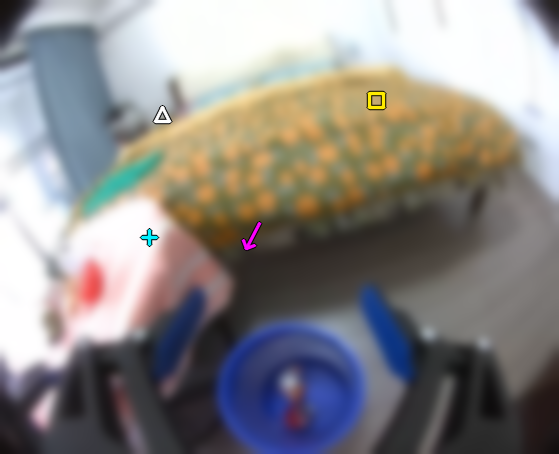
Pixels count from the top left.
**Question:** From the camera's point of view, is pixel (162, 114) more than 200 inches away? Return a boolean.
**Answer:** False

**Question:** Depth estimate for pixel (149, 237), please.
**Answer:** 13.3 inches

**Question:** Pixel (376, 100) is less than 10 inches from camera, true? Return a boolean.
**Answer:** False

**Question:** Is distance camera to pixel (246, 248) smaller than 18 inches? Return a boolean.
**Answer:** False

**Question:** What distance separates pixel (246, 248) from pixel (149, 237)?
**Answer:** 14.4 inches

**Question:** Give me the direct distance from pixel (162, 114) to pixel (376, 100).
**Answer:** 95.9 inches

